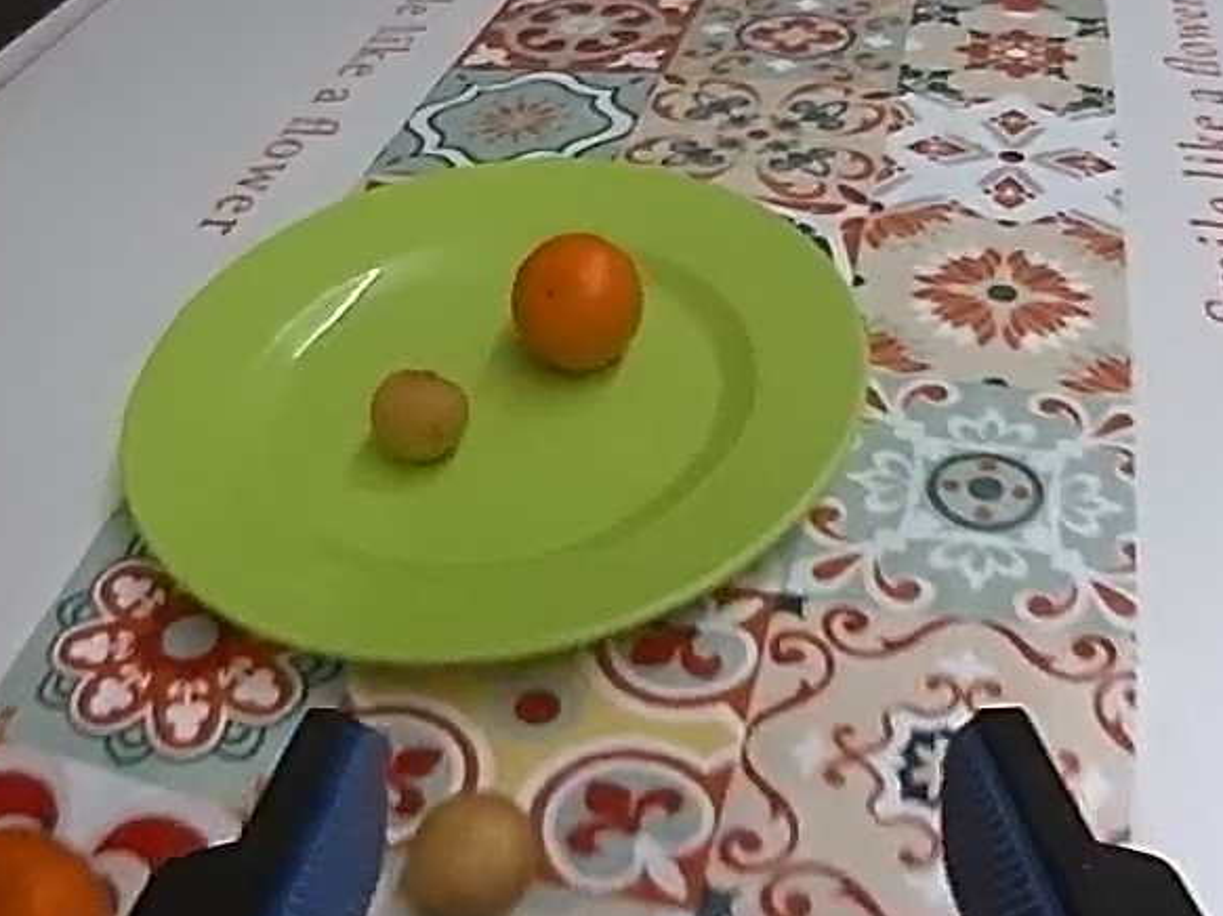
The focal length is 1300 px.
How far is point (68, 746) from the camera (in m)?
0.302
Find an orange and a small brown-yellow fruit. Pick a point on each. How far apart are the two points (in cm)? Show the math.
Orange: at (581, 293), depth ≈ 37.9 cm
Small brown-yellow fruit: at (475, 851), depth ≈ 25.2 cm
Offset across the image ≈ 12.4 cm
Depth offset = 37.9 − 25.2 = 12.7 cm
Total distance = √(offset across the image² + depth offset²) = √(12.4² + 12.7²) = 17.7 cm
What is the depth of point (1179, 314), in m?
0.404
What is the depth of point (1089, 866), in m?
0.094
